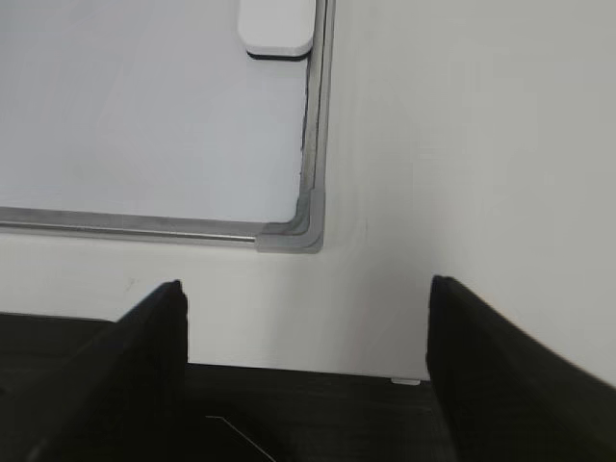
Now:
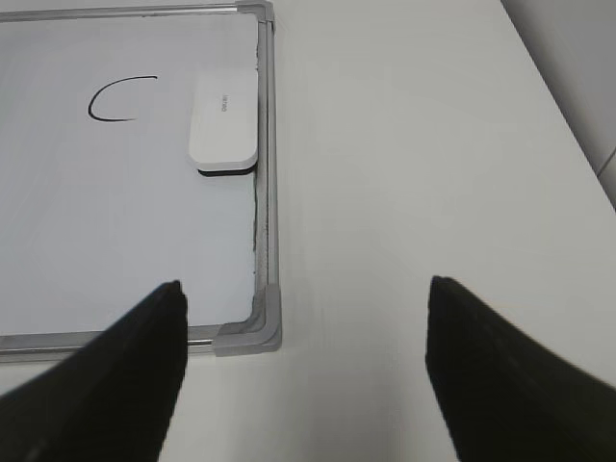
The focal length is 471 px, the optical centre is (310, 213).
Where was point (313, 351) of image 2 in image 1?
[352, 258]
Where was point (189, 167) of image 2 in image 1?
[238, 47]
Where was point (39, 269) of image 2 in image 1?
[89, 146]
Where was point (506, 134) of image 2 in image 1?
[600, 35]
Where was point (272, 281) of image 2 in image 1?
[318, 185]
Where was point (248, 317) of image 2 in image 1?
[292, 219]
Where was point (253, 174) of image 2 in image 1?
[306, 62]
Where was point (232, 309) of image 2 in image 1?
[276, 207]
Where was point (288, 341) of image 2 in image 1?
[329, 244]
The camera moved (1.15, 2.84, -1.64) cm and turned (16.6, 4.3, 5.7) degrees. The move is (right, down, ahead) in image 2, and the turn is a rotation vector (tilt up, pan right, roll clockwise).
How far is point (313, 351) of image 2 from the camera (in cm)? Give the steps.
In image 1: (352, 258)
Lens distortion: small
Corrected for the turn = (352, 258) rotated by (-16.6, -4.3, -5.7) degrees = (330, 400)
Shift in y = 400 - 351 = 49 px
Pixels from centre = 400 - 213 = 187 px
Depth = (focal length × move down - pixels from centre × move ahead) / shift = (471 × 2.84 - 187 × (-1.64)) / 49 = (1337.64 - (-306.68)) / 49 = 1644.32 / 49 = 33.6 cm
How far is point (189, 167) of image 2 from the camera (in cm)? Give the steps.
In image 1: (238, 47)
Lens distortion: small
Corrected for the turn = (238, 47) rotated by (-16.6, -4.3, -5.7) degrees = (197, 198)
Shift in y = 198 - 167 = 31 px
Pixels from centre = 198 - 213 = -15 px
Depth = (focal length × move down - pixels from centre × move ahead) / shift = (471 × 2.84 - (-15) × (-1.64)) / 31 = (1337.64 - 24.6) / 31 = 1313.04 / 31 = 42.4 cm
